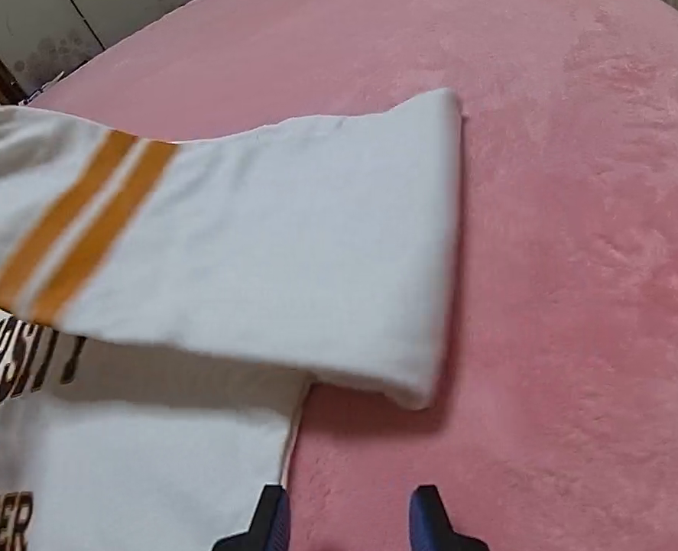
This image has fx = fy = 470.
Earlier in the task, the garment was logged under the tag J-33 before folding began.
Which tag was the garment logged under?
J-33
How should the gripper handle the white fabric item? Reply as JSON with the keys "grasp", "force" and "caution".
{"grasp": "pinch a single edge of the fabric between the fingertips", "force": "light but firm enough to stop slipping", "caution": "avoid catching the pink cover underneath and move slowly to keep the fold neat"}
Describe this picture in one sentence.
A white long-sleeved top with orange stripes and dark lettering lies partly folded on a soft pink surface, with two dark gripper tips at the bottom edge.
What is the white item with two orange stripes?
A sleeve of a white top
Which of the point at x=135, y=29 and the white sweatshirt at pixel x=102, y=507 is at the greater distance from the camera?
The point at x=135, y=29
